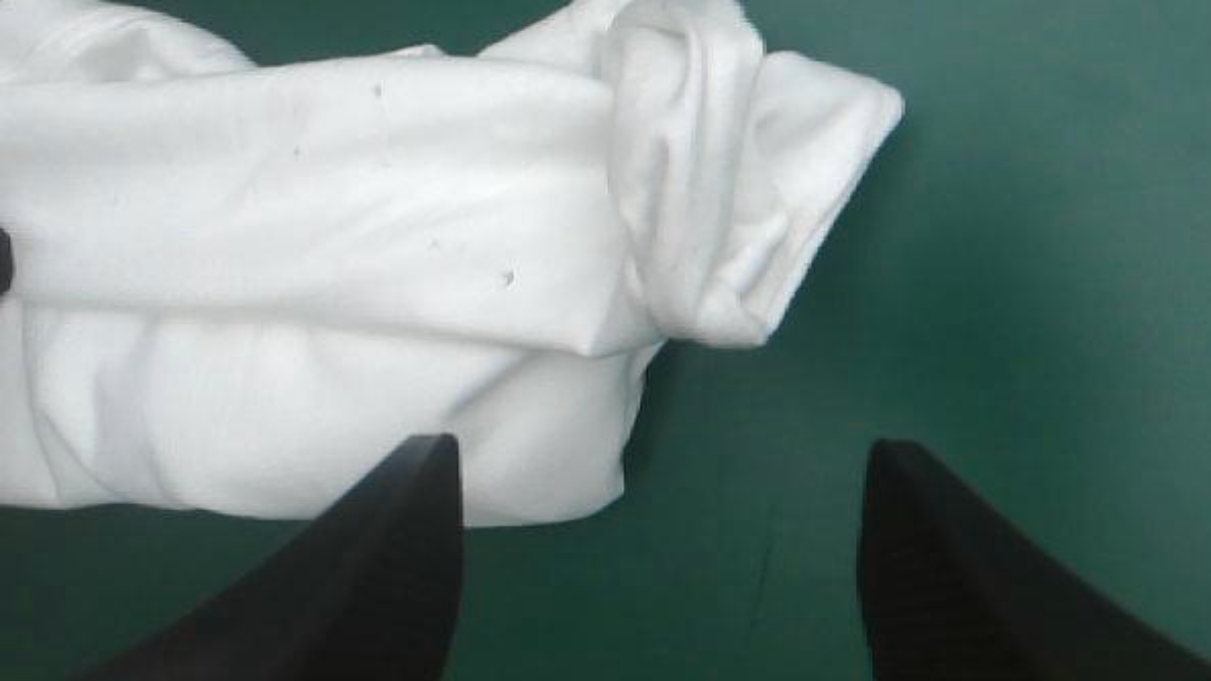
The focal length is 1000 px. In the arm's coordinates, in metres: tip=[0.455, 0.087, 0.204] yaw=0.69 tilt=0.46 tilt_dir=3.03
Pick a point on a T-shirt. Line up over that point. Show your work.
T-shirt: at (694, 170)
Where the gripper would land: (821, 365)
Error right in the picture ≈ -0.009 m
Error up in the picture ≈ 0.042 m
Picture right, in the arm's axes = (cos(yaw), sin(yaw)) = (cos(0.69), sin(0.69)) = (0.771, 0.637)
Picture up, in the arm's axes = (-sin(yaw), cos(yaw)) = (-0.637, 0.771)
Move = error right * picture right + error up * picture up = -0.009 * (0.771, 0.637) + 0.042 * (-0.637, 0.771) = (-0.034, 0.027) m
New position = tip + move = (0.455, 0.087) + (-0.034, 0.027) = (0.421, 0.114) m
Length of the move = sqrt((-0.034)^2 + 0.027^2) = 0.043 m
Lined up before the move (within 0.02 m)? 0.043 >= 0.02, so no
